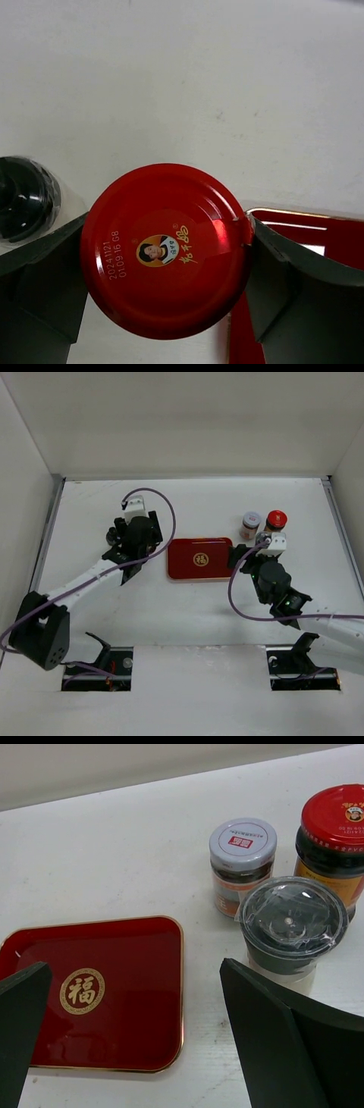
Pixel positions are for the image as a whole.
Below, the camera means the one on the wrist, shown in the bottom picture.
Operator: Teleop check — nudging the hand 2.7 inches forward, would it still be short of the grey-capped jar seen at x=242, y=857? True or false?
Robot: True.
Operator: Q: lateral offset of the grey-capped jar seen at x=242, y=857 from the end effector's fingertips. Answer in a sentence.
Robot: That's 3.7 inches right.
